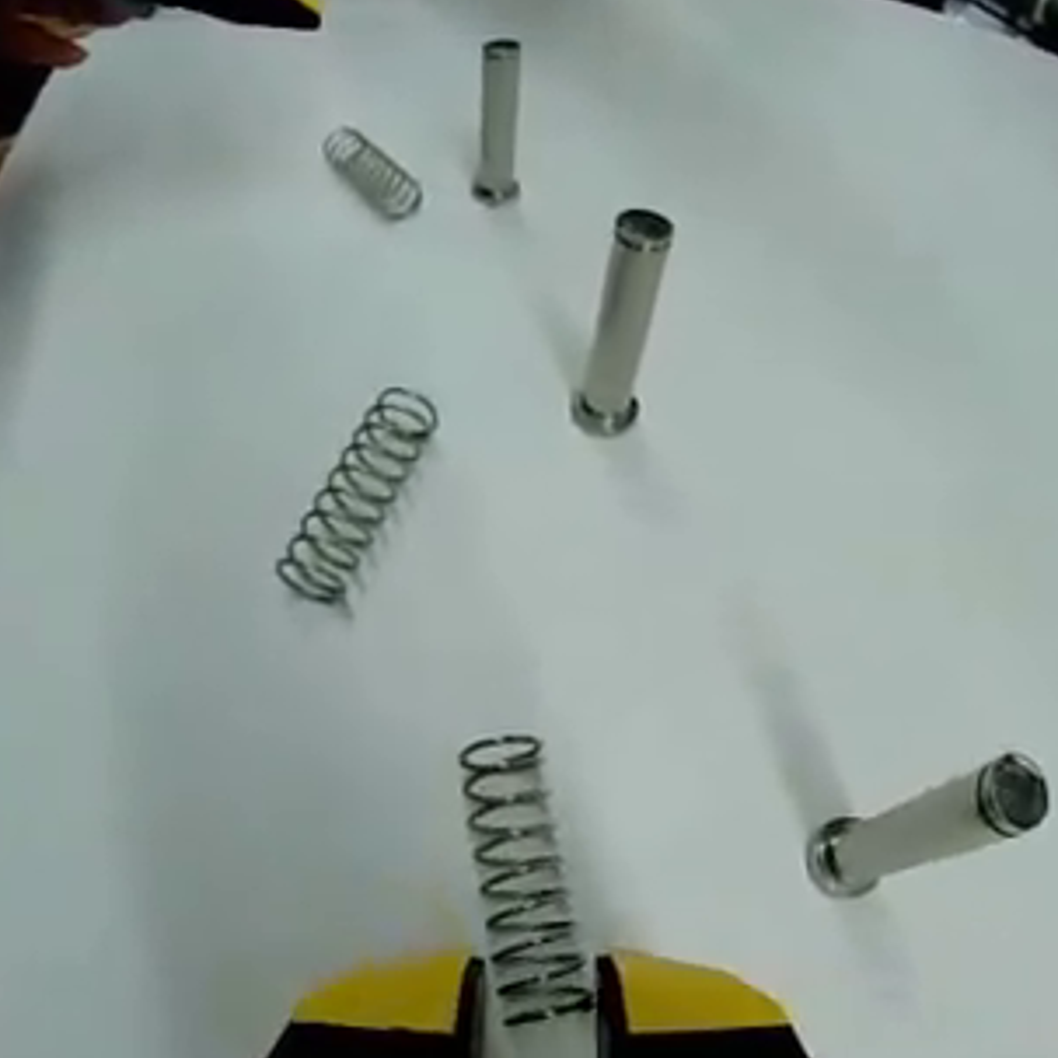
What's the grasp width for the spring? Use millimetres. Just the number.
Answer: 15
Estimate the camera's range to the spring. Use millimetres. Just the number.
Answer: 131
